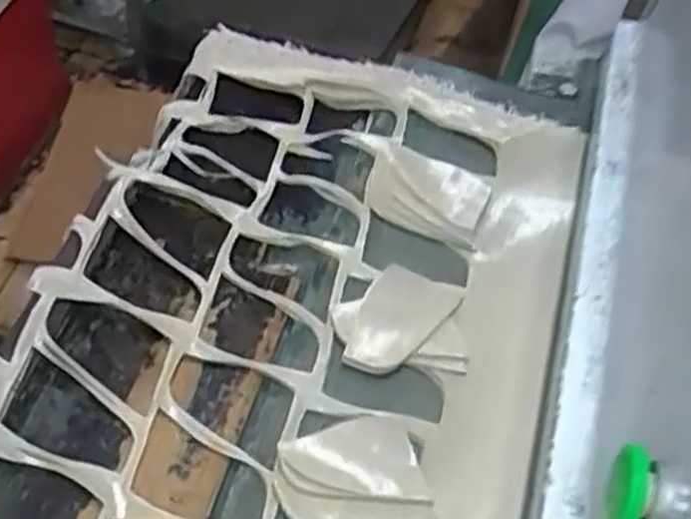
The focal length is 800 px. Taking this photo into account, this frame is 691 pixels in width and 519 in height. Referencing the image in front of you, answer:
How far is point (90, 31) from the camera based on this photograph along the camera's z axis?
232.5 centimetres

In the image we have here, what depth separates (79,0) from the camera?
2447 mm

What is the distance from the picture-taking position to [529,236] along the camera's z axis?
0.68 metres

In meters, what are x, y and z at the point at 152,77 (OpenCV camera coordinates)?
(-0.542, -0.510, 2.248)

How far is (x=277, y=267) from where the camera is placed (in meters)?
0.66

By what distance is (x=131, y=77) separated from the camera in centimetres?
226.3

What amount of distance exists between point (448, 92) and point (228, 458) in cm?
41.0

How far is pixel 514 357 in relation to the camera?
60.0 cm

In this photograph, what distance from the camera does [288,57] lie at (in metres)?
0.81

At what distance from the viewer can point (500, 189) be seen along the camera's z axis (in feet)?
2.27

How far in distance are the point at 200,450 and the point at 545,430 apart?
0.23 meters

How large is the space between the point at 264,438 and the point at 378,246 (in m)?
0.19

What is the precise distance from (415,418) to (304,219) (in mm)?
215

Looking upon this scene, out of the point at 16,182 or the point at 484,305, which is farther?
the point at 16,182

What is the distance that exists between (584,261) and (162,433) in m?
0.32

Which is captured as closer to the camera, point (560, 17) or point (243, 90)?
point (243, 90)

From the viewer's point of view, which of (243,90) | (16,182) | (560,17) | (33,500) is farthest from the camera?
(16,182)

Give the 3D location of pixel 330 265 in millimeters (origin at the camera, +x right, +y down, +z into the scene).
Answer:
(-12, 5, 651)

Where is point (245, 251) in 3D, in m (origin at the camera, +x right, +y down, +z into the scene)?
(-0.082, -0.007, 0.658)

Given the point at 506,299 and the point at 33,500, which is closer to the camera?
the point at 33,500

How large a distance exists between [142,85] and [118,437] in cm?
184.6

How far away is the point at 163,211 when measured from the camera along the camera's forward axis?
0.67 meters

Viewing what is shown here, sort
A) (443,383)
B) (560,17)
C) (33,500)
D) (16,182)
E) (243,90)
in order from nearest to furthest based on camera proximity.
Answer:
(33,500) < (443,383) < (243,90) < (560,17) < (16,182)
